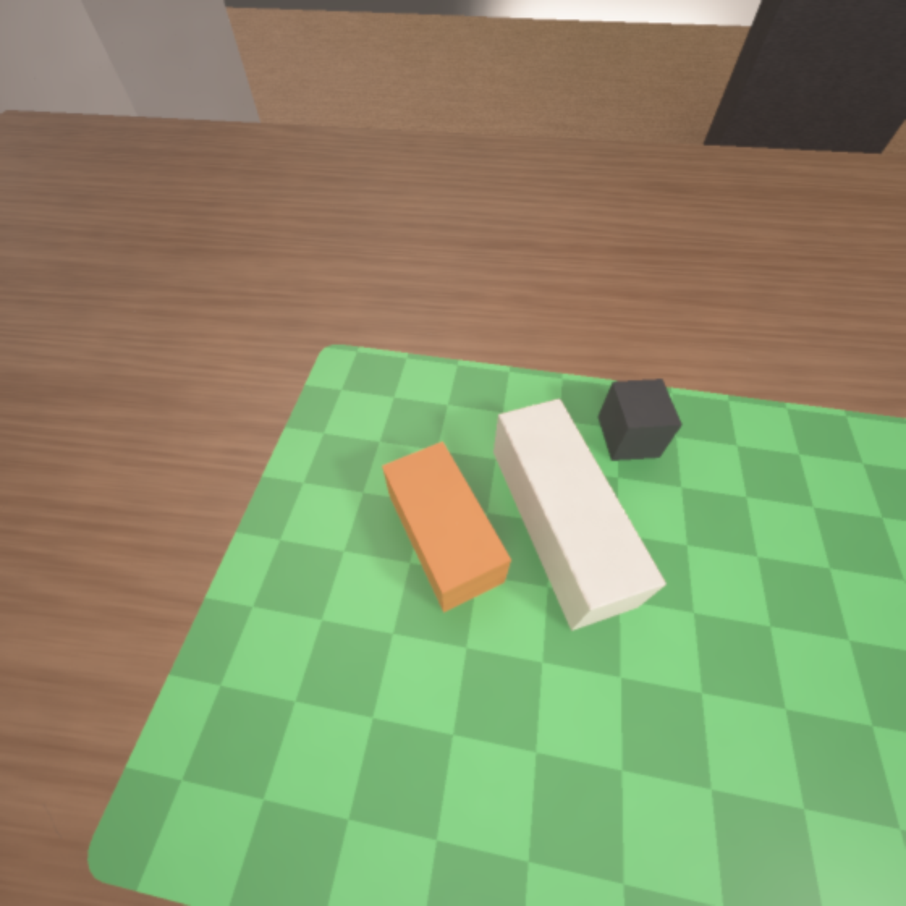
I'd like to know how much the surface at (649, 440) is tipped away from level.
around 90 deg
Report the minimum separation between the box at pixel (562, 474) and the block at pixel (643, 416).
around 0.032 meters
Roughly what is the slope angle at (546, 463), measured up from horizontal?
around 0 deg
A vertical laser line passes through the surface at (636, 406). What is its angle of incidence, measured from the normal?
around 0 deg
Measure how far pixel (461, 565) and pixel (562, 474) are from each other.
around 0.073 meters
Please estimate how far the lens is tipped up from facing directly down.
around 33 deg
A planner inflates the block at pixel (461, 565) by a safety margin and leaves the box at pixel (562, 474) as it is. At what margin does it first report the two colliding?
around 0.024 meters
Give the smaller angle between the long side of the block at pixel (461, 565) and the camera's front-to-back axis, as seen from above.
around 26 deg
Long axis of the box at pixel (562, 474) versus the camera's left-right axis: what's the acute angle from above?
around 72 deg
